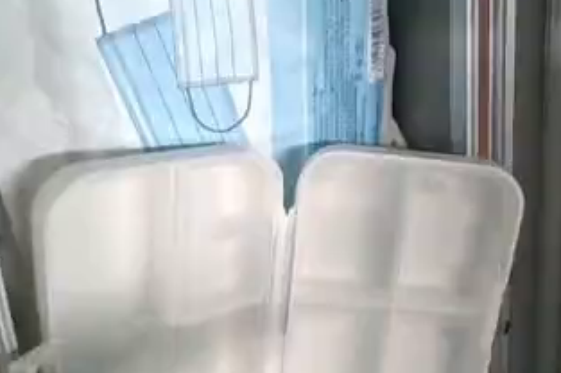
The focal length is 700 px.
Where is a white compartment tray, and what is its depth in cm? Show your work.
Pixel: (185, 293)
Edges: (42, 309), (499, 309)
Apparent size = 499 − 42 = 457 px
Actual size ≈ 14.8 cm
Distance from the camera = focal length × actual size ÷ apparent size = 700 × 14.8 ÷ 457 = 22.7 cm
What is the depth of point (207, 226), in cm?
21.6
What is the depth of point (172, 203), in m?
0.207
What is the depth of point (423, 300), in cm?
24.4
